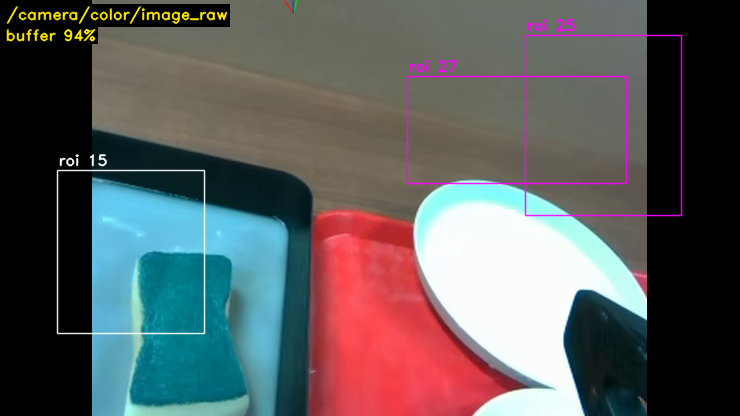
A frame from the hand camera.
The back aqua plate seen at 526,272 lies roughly 35.5 centimetres from the fingertips.
